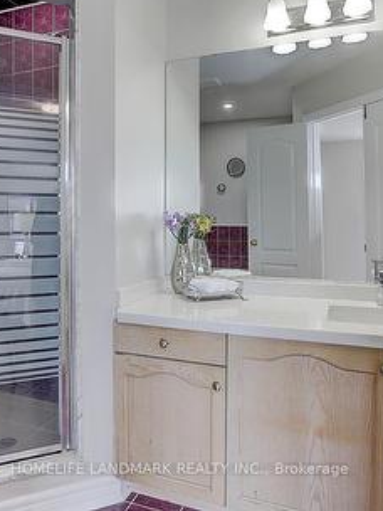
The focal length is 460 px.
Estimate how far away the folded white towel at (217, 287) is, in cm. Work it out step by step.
Edges: (186, 286), (240, 286)
Actual size ≈ 24.7 cm
Size in pixels = 240 − 186 = 54 px
Distance from the camera = focal length × actual size ÷ size in pixels = 460 × 24.7 ÷ 54 = 210.4 cm
